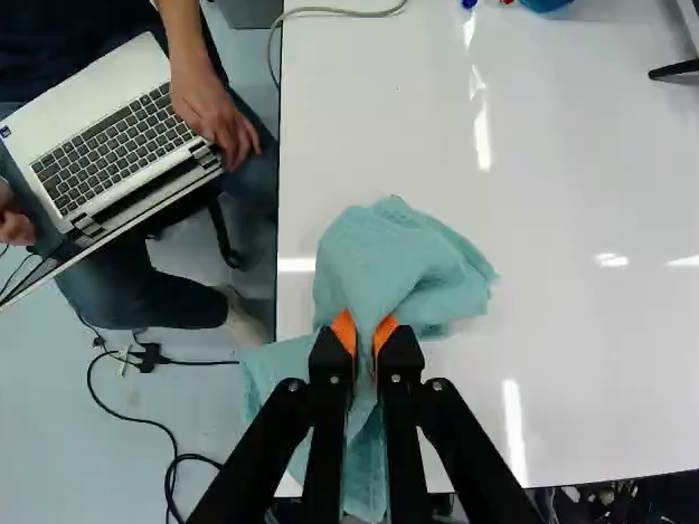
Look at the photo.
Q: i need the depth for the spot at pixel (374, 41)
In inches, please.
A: approximately 12.9 in
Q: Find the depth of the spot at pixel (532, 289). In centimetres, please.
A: approximately 25.3 cm
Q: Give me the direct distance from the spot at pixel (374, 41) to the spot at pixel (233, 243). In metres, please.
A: approximately 0.912 m
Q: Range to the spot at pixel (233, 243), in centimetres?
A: approximately 107.6 cm
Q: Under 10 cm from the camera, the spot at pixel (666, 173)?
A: nope
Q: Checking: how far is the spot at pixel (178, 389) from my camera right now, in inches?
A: approximately 38.4 in
